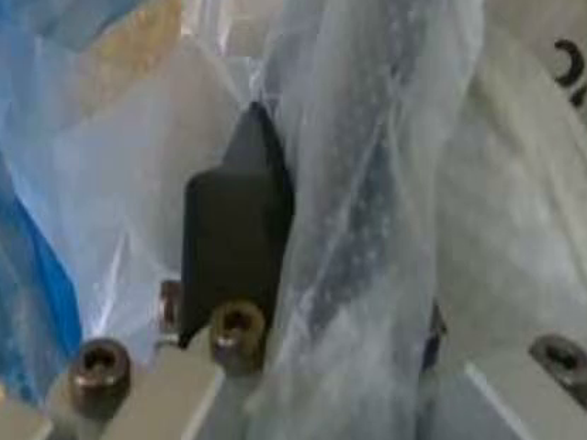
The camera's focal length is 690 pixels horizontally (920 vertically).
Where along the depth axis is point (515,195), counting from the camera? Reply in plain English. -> It's 4.8 inches away.
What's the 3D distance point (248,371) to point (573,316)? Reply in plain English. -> About 2.2 inches, straight-line.
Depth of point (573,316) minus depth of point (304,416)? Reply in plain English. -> The gap is 0.9 inches.
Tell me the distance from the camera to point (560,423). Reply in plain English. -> Close to 3.4 inches.
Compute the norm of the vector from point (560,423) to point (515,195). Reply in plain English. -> ~1.7 inches
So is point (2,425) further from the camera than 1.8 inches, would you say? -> Yes
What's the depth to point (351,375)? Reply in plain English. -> About 3.9 inches from the camera.
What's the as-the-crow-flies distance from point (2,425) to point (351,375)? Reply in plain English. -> Straight line: 1.8 inches.
